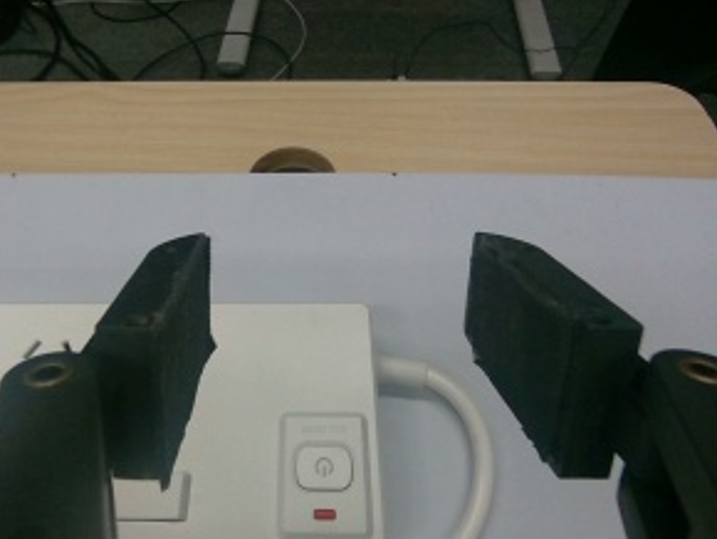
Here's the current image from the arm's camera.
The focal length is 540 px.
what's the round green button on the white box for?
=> the button on the white box is actually white and a rounded rectangle, with a power symbol on it.
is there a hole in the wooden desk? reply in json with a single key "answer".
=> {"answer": "yes"}
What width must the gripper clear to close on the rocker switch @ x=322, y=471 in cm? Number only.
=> 2
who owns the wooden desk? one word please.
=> unknown
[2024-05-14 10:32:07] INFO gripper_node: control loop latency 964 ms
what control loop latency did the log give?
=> 964 ms
